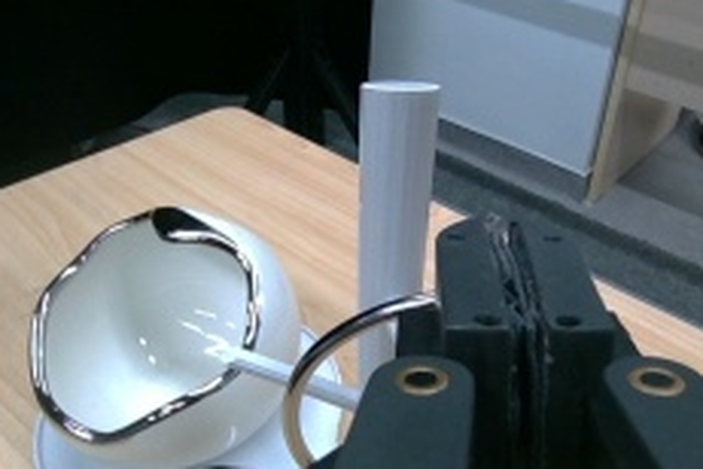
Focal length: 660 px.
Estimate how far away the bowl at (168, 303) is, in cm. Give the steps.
Actual size ≈ 13.5 cm
Opposite edges: (80, 254), (254, 428)
Size in the image = √((254 − 80)² + (428 − 254)²) = 246 px
Distance from the camera = focal length × actual size ÷ size in the image = 660 × 13.5 ÷ 246 = 36.2 cm
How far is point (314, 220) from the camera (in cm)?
56.4
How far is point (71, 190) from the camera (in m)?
0.571
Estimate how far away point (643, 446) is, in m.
0.061
